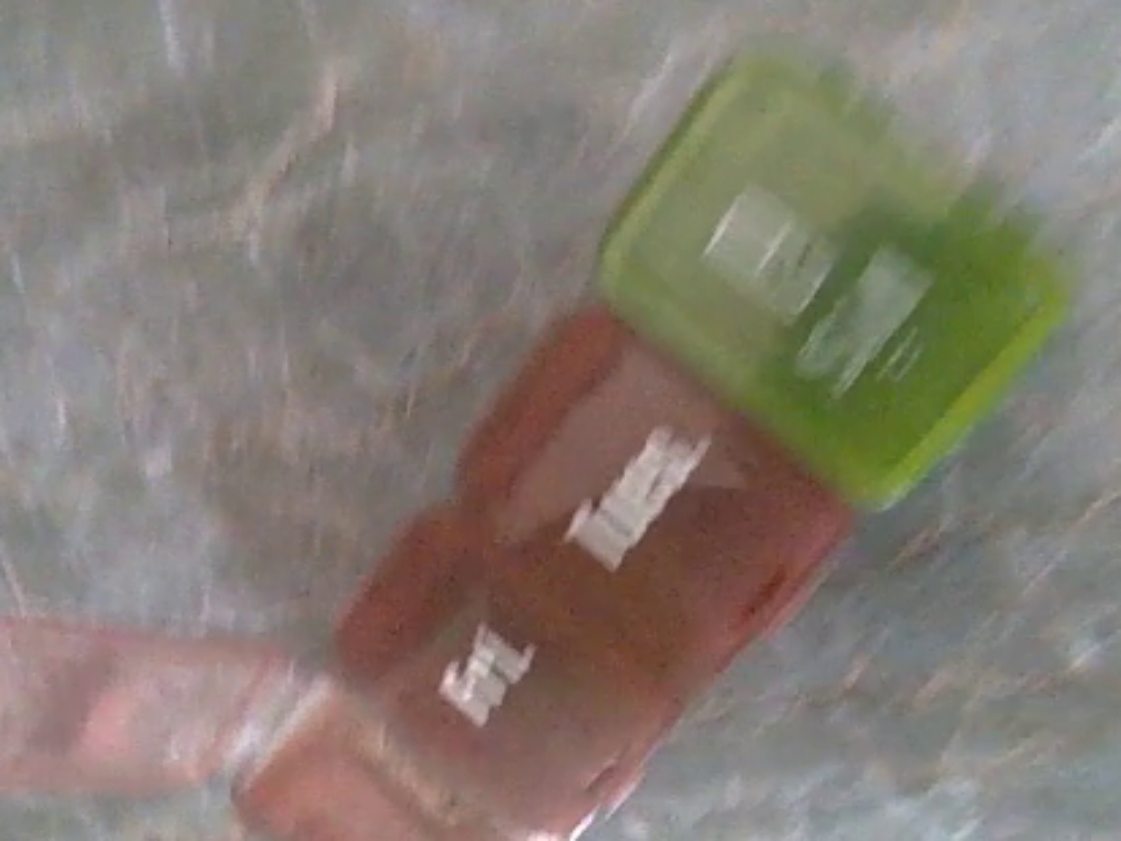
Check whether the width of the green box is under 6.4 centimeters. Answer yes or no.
Yes
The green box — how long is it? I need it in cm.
Roughly 4.1 centimeters at its longest.
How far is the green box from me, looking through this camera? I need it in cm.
The depth is 10.2 centimeters.
